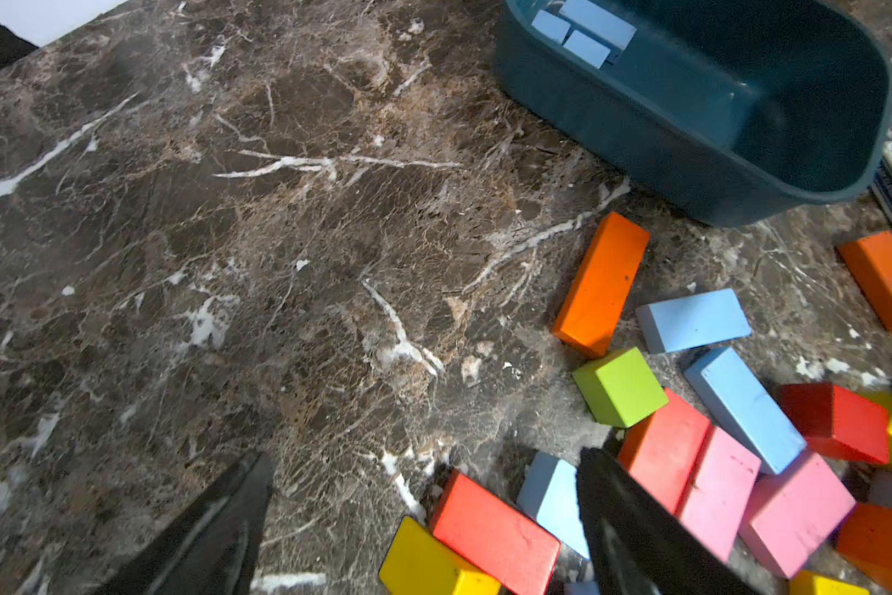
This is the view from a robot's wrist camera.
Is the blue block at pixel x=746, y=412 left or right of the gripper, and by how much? right 19.0 centimetres
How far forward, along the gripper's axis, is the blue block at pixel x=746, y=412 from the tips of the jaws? approximately 8.9 centimetres
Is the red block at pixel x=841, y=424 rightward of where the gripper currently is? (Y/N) Y
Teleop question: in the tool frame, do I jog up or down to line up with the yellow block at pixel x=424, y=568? down
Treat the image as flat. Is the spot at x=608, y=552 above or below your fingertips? below
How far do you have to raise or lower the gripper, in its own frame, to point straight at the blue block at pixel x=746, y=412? down 8.4 centimetres
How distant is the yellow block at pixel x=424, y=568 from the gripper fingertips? approximately 12.0 centimetres
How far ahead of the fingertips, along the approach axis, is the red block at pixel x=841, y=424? approximately 7.7 centimetres
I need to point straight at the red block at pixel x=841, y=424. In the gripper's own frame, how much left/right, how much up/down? right 22.9 centimetres / down 7.8 centimetres
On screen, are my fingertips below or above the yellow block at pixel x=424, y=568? above
